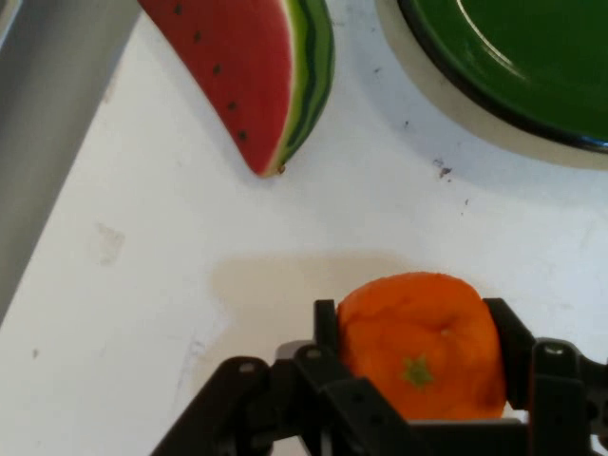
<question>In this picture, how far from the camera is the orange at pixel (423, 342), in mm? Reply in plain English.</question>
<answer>The orange at pixel (423, 342) sits about 154 mm away.</answer>
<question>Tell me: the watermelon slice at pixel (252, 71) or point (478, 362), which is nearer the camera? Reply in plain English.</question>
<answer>Point (478, 362) is closer to the camera.</answer>
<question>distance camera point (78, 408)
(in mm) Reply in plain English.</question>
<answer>Roughly 311 mm.</answer>
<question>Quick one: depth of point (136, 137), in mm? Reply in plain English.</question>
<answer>It's 320 mm away.</answer>
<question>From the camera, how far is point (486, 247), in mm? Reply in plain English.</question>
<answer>It's 274 mm away.</answer>
